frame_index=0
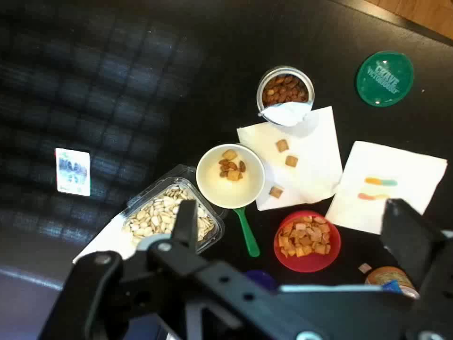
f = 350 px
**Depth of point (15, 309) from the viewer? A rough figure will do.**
787 millimeters.

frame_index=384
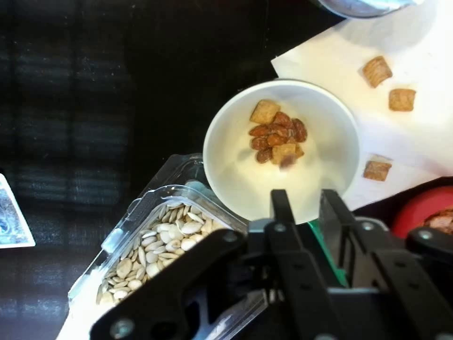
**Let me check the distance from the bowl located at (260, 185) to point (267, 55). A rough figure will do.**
109 millimeters.

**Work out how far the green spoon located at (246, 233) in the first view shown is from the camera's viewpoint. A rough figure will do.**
662 millimeters.

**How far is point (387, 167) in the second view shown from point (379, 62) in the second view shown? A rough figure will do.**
96 millimeters.

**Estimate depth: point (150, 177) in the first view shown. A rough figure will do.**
655 millimeters.

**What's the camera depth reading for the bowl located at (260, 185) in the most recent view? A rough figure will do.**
303 millimeters.

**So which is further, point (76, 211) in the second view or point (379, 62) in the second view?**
Point (76, 211) in the second view.

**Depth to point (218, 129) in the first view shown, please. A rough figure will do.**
612 millimeters.

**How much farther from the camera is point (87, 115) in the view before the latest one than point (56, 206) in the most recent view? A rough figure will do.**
265 millimeters.

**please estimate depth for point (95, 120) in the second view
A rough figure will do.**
318 millimeters.

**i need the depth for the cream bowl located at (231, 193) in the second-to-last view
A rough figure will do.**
622 millimeters.

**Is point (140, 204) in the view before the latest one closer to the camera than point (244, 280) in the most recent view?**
No.

